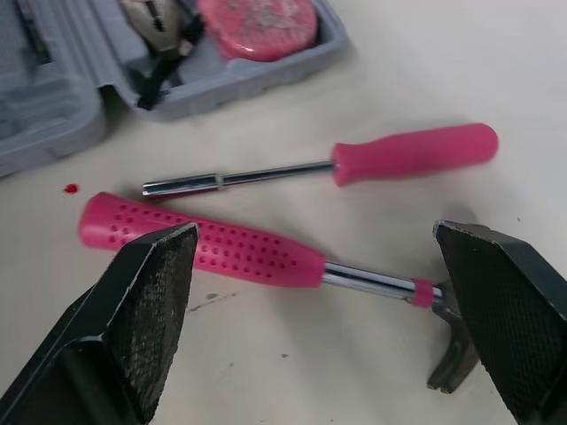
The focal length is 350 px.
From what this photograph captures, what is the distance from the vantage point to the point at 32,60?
0.160 metres

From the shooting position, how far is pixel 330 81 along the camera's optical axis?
7.67 inches

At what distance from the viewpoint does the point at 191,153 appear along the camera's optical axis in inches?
6.52

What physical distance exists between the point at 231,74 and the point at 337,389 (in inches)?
5.72

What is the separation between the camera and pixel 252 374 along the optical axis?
135mm

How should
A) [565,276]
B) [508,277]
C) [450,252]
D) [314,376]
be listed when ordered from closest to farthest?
[508,277], [450,252], [314,376], [565,276]

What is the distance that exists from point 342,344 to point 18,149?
0.501 feet

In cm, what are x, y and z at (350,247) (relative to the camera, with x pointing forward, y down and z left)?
(16.0, 1.7, -3.1)

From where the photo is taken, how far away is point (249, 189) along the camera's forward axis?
0.164 meters

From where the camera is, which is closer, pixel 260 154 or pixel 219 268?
pixel 219 268

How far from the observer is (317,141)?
0.587 feet

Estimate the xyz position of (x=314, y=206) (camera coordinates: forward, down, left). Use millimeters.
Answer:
(165, -2, -15)

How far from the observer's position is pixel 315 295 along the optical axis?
5.91 inches

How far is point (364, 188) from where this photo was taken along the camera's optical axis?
17.3cm

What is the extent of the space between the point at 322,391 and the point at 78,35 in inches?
7.60

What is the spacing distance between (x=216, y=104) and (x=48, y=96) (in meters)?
0.078

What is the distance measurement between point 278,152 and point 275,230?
41 mm

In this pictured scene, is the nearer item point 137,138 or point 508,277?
point 508,277

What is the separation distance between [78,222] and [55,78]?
0.070 meters

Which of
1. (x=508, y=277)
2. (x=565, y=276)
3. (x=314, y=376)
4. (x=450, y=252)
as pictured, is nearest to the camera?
(x=508, y=277)

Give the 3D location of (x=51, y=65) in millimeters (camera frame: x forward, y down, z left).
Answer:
(162, -69, 108)

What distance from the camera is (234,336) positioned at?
140 millimetres
